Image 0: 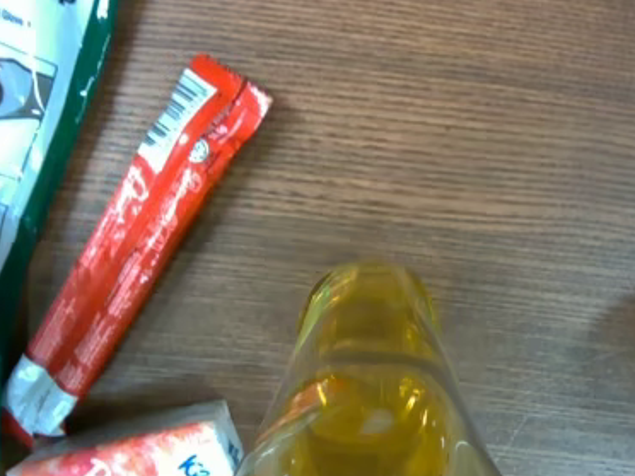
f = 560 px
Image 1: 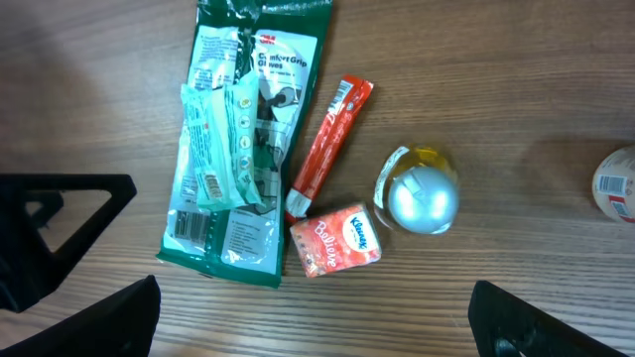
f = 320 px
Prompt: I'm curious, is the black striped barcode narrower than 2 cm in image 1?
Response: No

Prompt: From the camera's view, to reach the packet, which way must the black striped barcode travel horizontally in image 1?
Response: Right

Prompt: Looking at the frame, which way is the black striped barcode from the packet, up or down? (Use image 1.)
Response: Down

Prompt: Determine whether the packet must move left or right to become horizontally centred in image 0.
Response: Right

